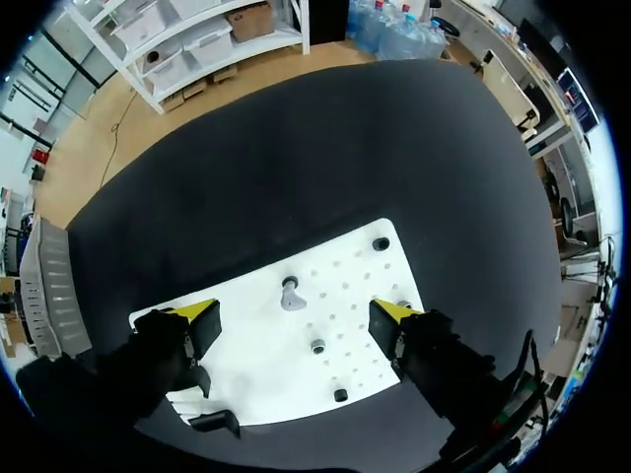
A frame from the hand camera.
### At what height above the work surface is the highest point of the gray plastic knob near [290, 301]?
Its top is 3.7 centimetres up.

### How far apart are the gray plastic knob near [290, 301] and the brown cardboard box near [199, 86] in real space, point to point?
Looks like 157.3 centimetres.

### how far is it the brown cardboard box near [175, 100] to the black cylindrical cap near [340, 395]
171.3 centimetres

